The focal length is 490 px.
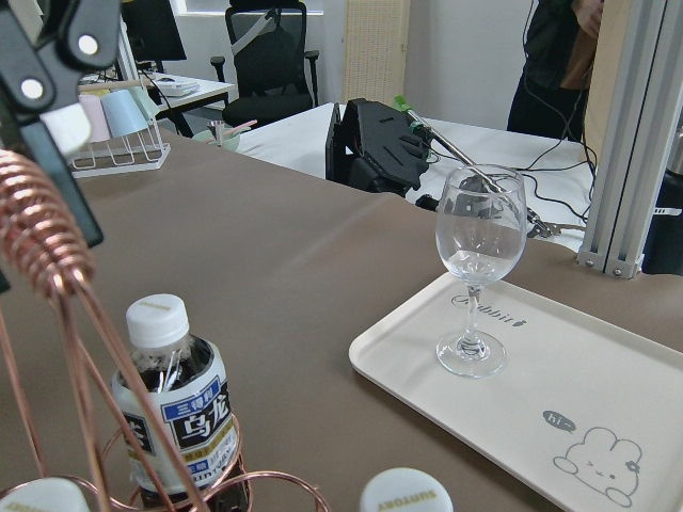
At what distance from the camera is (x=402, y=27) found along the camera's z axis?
103.56 inches

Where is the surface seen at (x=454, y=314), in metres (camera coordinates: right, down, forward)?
(0.129, 0.070, 0.574)

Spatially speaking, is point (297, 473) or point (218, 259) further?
point (218, 259)

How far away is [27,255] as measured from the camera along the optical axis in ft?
0.39

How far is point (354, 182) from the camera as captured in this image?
0.94 metres

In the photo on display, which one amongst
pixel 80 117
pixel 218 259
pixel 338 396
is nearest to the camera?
pixel 80 117

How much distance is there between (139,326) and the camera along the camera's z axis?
0.855ft

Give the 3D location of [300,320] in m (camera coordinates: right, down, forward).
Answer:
(-0.051, 0.079, 0.588)

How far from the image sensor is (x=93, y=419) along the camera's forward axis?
0.48m

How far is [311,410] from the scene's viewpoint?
0.47m

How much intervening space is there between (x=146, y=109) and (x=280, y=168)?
1.093 feet

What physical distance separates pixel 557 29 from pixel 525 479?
1.40 m

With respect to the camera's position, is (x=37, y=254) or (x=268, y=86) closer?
(x=37, y=254)

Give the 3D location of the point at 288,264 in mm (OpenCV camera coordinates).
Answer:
(-77, 14, 697)

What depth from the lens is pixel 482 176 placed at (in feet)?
1.44

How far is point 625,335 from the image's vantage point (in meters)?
0.51

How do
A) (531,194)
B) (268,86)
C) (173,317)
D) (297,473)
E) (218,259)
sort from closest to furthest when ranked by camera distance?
(173,317)
(297,473)
(218,259)
(531,194)
(268,86)

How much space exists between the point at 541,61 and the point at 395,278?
3.823 feet

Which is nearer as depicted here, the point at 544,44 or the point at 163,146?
the point at 163,146

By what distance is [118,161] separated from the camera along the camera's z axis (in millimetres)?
1101

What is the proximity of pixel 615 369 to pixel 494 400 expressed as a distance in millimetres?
128

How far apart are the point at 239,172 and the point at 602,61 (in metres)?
0.81

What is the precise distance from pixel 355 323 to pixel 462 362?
13.1 centimetres
